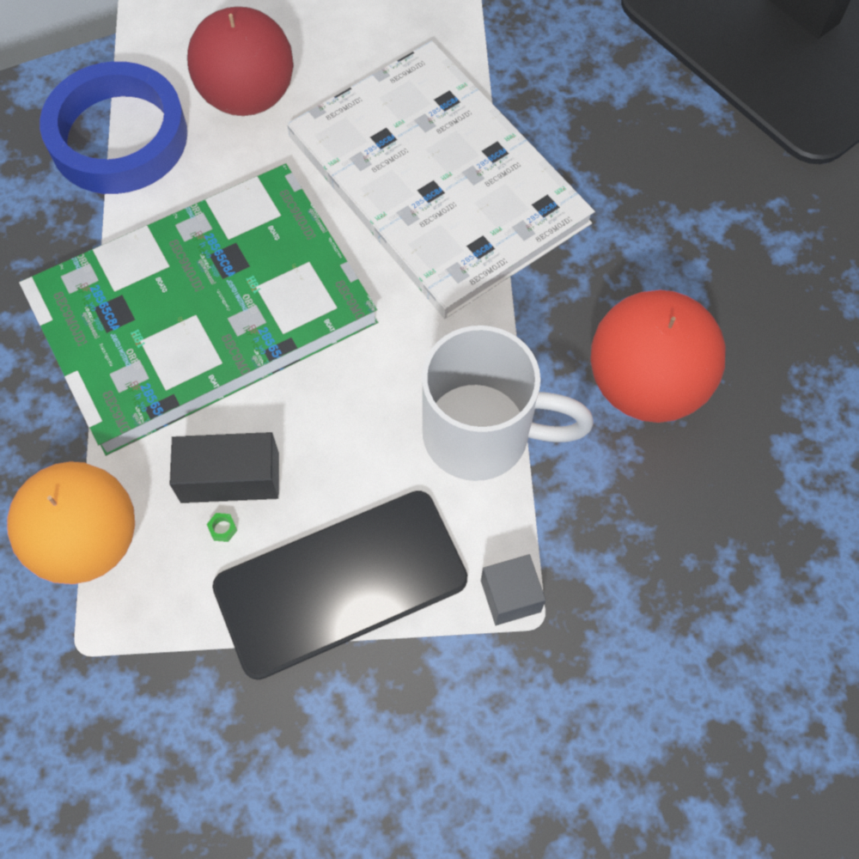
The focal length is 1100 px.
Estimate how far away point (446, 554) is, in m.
0.677
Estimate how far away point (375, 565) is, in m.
0.674
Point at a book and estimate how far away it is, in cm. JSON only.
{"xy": [440, 177], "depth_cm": 78.1}
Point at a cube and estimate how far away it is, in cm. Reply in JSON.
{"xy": [512, 589], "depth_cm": 64.7}
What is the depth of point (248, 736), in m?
0.642
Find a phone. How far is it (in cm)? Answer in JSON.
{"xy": [338, 584], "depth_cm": 66.9}
